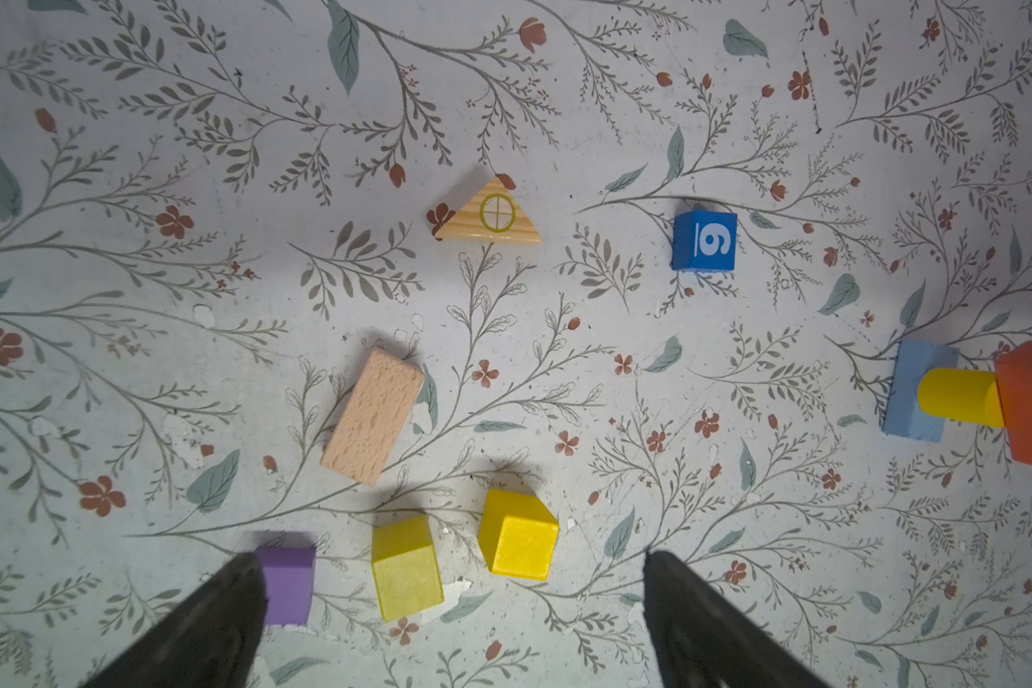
If you guide a person sharing the camera's view toward the purple cube at <289, 584> by clock directions, with 12 straight ahead, is it closer to 9 o'clock or 3 o'clock?
Answer: 9 o'clock
Picture a shutter sliding down over the image from the top. Which gets covered first: the wooden triangle or the tan block at <373, 416>?
Answer: the wooden triangle
To carry the light blue block at <909, 392> over to the purple cube at <289, 584>, should the arm head toward the right side of the frame?
Answer: no
To tow the light blue block at <909, 392> toward the nearer side edge of the picture, do you pull it left?
Answer: no
